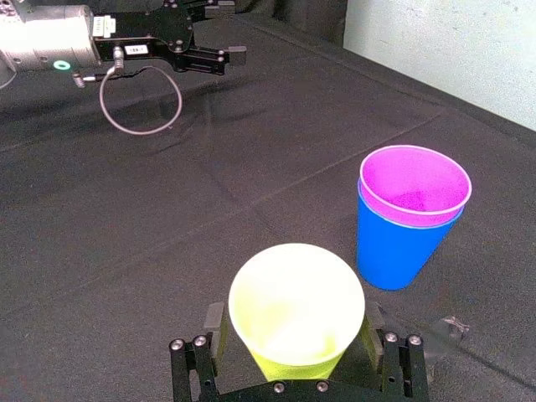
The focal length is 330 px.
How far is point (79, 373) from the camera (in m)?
0.216
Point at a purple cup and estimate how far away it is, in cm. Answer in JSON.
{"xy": [414, 184], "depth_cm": 23.4}
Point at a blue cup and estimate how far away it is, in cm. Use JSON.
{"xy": [394, 250], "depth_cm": 20.6}
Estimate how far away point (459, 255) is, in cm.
26.5
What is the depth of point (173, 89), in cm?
50.8
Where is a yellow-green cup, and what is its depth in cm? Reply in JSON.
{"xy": [296, 297], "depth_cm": 18.1}
